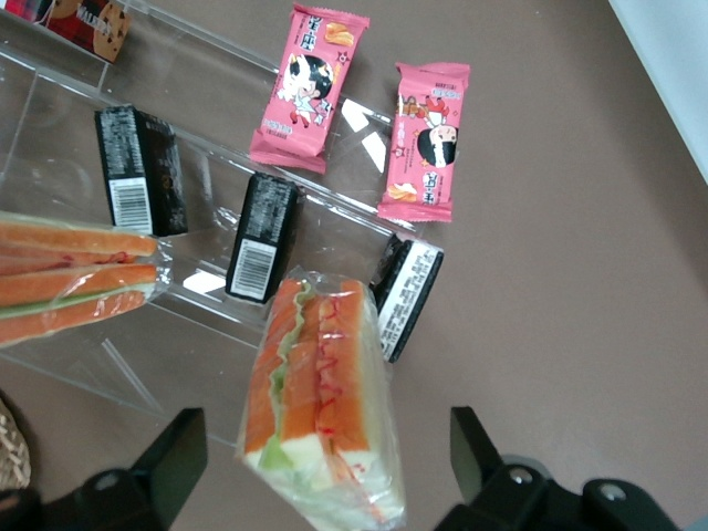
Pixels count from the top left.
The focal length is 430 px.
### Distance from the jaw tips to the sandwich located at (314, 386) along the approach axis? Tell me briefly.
To be level with the sandwich located at (314, 386), the gripper must still advance 10 mm.

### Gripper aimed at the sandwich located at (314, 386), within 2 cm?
yes

